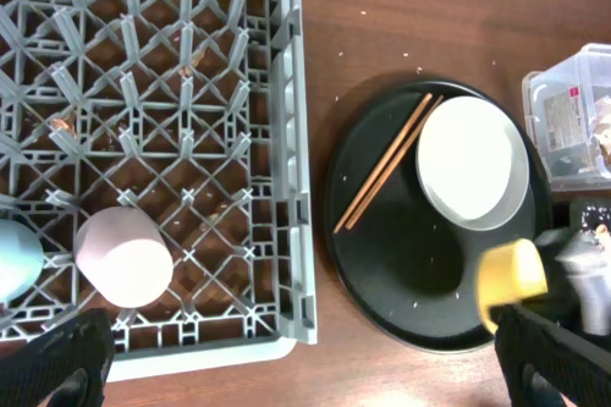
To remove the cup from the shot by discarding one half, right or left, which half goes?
Left.
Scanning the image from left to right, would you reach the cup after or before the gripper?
Before.
